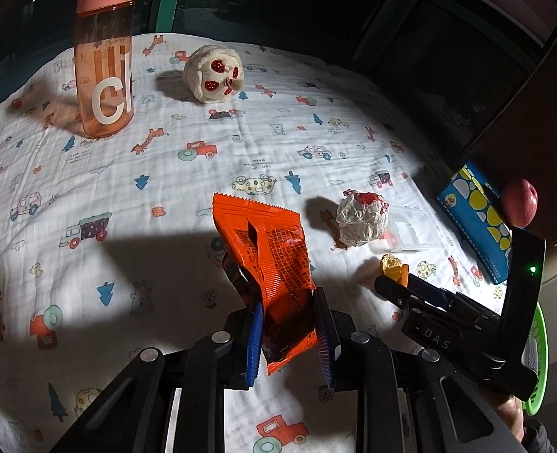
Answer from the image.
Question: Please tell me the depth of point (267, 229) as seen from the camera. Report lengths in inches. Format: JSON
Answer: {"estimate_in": 5.0}

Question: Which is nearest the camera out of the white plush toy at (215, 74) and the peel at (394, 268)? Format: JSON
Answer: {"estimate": "peel"}

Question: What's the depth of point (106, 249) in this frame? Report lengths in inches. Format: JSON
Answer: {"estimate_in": 6.3}

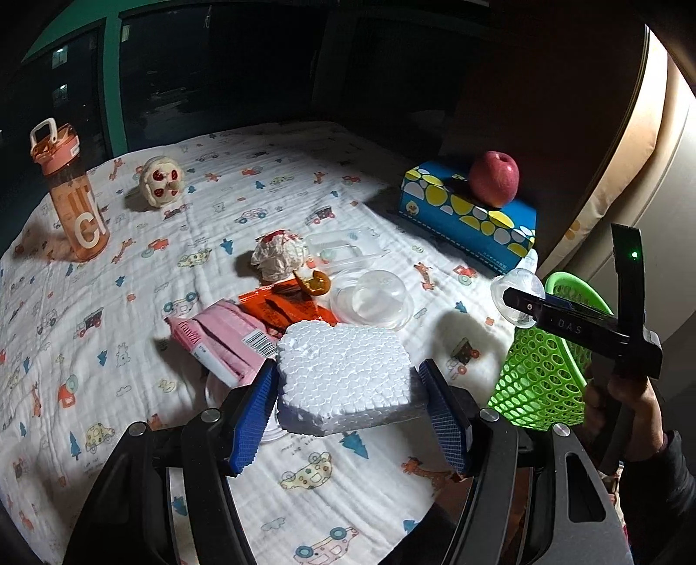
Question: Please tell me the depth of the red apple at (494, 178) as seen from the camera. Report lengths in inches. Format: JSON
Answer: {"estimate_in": 12.0}

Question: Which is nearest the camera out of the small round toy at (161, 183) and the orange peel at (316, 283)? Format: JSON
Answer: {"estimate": "orange peel"}

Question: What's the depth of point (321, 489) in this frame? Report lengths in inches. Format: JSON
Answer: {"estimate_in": 6.9}

